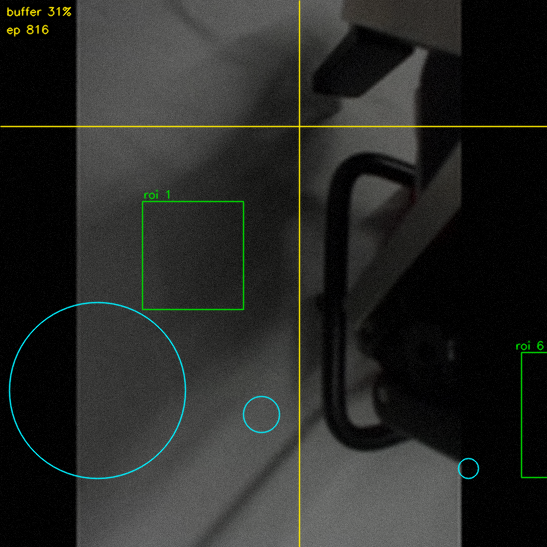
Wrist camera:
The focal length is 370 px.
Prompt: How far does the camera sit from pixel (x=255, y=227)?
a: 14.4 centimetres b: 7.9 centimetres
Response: a

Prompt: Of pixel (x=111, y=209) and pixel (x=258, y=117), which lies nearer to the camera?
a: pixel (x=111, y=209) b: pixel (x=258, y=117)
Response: a

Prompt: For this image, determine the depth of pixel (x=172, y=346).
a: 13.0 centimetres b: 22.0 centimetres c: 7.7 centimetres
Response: a

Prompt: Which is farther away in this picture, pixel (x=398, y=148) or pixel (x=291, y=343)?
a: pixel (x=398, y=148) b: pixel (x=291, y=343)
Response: a

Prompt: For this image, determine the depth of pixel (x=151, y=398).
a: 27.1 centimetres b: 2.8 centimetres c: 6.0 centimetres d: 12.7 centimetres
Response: d

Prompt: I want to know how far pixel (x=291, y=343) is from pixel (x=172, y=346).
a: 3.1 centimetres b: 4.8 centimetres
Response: b

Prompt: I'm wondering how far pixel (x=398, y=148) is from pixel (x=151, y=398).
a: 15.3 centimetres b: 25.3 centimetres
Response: a

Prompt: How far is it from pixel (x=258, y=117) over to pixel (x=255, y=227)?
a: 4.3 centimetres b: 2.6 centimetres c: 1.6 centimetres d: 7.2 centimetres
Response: a

